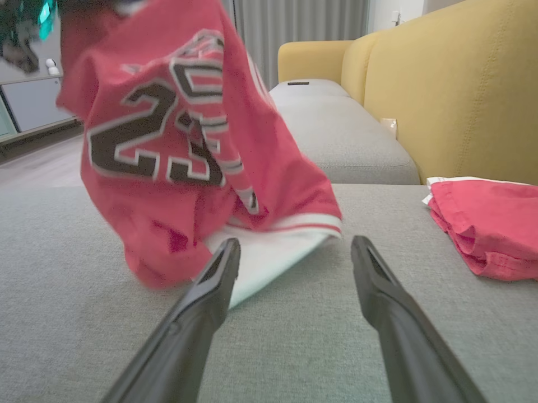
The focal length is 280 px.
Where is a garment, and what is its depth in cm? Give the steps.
Location: (198, 168)
Edge pixels: (81, 164), (272, 102)
Apparent size = sqrt((272 - 81)^2 + (164 - 102)^2) = 201 px
True size: about 14.0 cm
Distance from the camera = focal length * true size / apparent size = 280 * 14.0 / 201 = 19.5 cm
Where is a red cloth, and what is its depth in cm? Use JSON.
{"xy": [527, 233], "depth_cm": 22.8}
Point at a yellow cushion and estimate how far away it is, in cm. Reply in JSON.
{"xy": [501, 77], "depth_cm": 46.1}
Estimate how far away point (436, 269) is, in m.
0.244
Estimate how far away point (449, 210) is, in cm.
29.8
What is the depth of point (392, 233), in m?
0.292
